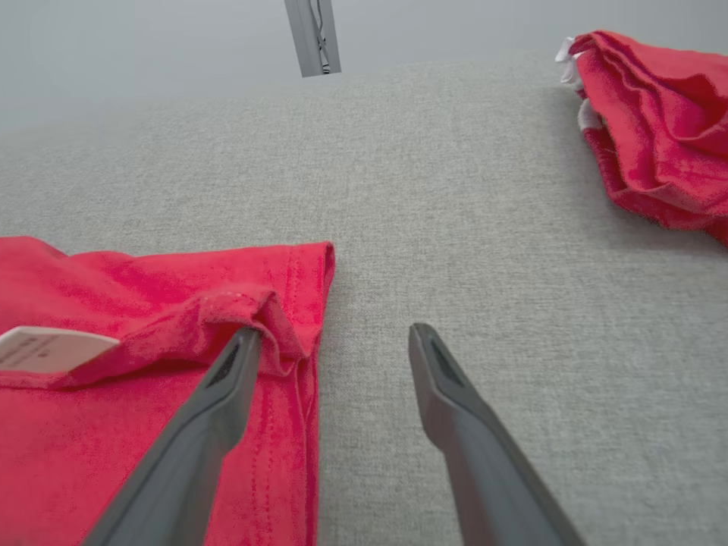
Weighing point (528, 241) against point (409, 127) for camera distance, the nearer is point (528, 241).
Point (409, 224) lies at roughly 18.9 centimeters from the camera.
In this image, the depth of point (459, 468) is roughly 7.3 centimeters.
